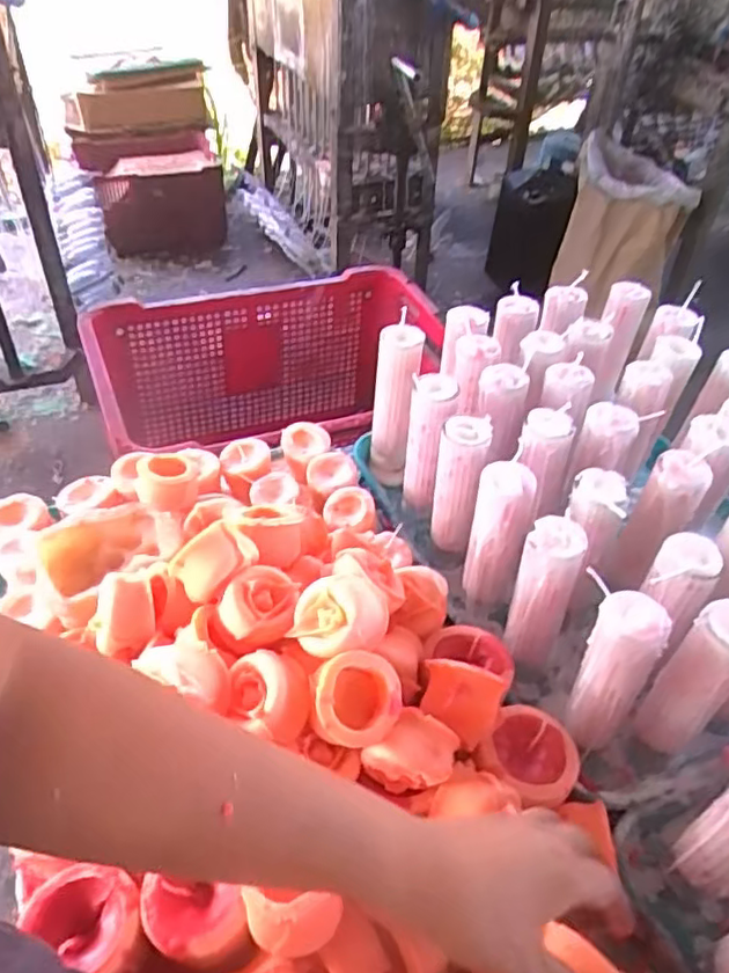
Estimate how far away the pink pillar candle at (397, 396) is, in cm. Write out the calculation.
Endpoints: (406, 307), (381, 483)
Real span: about 17.9 cm
Span in the image = sqrt((406 - 381)^2 + (483 - 307)^2) = 178 px
Focal length: about 720 px
Depth = focal length * real span / span in the image = 720 * 17.9 / 178 = 72.4 cm
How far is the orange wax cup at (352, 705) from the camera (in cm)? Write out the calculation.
Endpoints: (357, 650), (357, 749)
Real span: about 6.3 cm
Span in the image = 749 - 650 = 99 px
Depth = focal length * real span / span in the image = 720 * 6.3 / 99 = 45.8 cm
